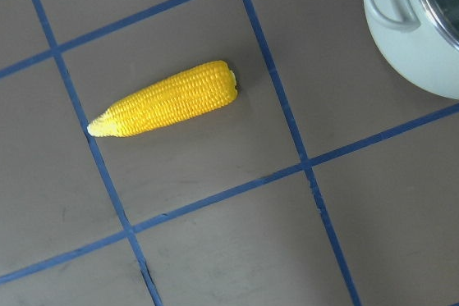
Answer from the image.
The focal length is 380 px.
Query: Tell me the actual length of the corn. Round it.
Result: 18 cm.
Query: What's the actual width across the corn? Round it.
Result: 5 cm.
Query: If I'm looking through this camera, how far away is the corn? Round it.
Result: 42 cm.
